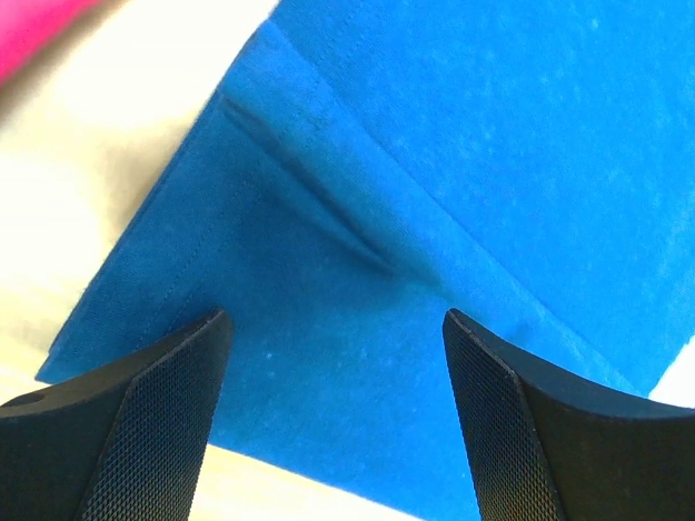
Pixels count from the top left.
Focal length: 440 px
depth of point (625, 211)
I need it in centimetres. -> About 19.4 centimetres.
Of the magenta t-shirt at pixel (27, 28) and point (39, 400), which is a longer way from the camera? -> The magenta t-shirt at pixel (27, 28).
